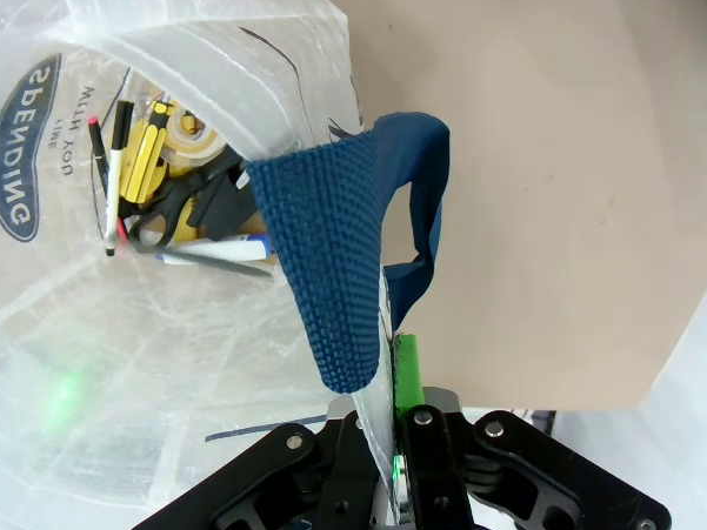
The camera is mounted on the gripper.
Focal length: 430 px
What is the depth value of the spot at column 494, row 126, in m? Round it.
0.34 meters
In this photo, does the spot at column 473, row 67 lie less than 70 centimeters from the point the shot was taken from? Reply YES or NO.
YES
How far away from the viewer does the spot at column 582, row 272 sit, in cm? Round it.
40 centimeters
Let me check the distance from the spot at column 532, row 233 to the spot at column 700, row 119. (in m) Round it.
0.24 meters
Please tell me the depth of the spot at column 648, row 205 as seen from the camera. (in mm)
370 millimeters
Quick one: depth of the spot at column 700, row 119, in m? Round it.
0.33 meters
